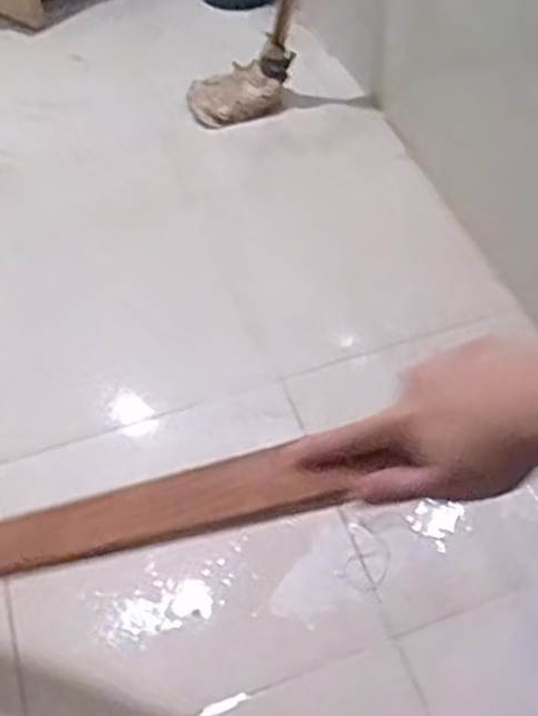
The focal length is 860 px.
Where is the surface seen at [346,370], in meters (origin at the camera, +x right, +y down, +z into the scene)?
(0.082, 0.012, 0.892)

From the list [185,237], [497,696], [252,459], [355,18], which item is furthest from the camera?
[355,18]

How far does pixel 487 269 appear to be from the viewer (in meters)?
0.989

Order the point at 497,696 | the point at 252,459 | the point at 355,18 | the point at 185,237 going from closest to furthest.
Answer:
the point at 252,459 → the point at 497,696 → the point at 185,237 → the point at 355,18

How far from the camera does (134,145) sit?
1.184 m

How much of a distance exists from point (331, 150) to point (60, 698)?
0.749 metres

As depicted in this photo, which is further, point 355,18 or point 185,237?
point 355,18

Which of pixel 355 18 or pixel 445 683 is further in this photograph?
pixel 355 18

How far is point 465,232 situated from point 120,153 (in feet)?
1.570

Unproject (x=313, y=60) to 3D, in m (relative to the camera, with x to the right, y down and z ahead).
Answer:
(0.077, -0.492, 1.420)

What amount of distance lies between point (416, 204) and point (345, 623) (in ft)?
1.834

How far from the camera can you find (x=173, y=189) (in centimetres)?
105.4

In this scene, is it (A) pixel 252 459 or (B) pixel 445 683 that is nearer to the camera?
(A) pixel 252 459

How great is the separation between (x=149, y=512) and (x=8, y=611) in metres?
0.271

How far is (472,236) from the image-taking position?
1.009 m

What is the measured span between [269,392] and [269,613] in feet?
0.786

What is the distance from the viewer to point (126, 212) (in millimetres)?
1089

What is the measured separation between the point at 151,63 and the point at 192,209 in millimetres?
469

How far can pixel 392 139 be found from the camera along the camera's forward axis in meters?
1.183

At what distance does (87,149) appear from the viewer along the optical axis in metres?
1.211

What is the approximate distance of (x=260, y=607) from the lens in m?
0.760

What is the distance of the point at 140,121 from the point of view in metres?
1.233

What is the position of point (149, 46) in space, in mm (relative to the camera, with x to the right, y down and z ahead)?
(-192, -513, 1436)
